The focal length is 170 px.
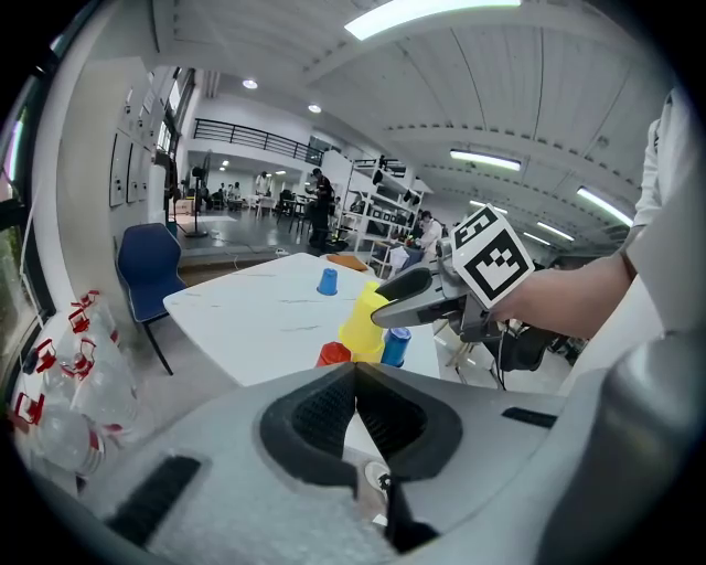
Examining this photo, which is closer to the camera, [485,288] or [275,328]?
[485,288]

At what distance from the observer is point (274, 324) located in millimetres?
366

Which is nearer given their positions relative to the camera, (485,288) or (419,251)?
(485,288)

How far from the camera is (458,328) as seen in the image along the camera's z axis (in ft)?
0.626

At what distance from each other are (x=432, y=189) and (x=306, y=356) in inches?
221.97

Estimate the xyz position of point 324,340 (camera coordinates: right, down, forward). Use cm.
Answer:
(-6.4, 13.6, 36.6)

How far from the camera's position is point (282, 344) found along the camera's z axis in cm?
32.1

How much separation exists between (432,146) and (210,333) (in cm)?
428.0

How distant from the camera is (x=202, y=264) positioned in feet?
5.184

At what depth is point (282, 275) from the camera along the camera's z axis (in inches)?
23.90

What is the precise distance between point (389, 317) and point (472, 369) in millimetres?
1835

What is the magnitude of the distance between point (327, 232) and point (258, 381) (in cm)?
257.0

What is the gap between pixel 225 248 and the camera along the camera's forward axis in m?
2.079

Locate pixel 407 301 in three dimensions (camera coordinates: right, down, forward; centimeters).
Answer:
(6.6, 2.5, 19.5)

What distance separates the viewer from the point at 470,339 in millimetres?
191

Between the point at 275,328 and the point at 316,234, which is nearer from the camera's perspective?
the point at 275,328

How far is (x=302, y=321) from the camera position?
404mm

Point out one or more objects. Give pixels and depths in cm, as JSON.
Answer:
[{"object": "yellow cup", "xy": [362, 322], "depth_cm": 23.3}]
